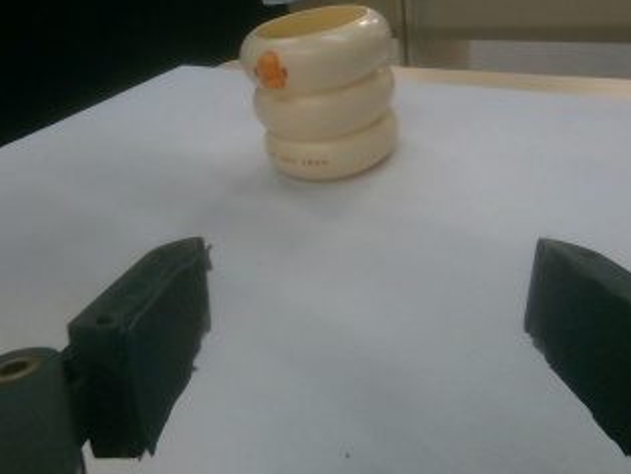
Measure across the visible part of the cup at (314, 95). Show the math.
Real size ≈ 9.7 cm
Edge pixels: (257, 110), (393, 76)
Size in the image = √((393 − 257)² + (110 − 76)²) = 140 px
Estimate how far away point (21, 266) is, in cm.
29.3
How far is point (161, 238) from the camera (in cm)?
29.3
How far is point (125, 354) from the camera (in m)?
0.064
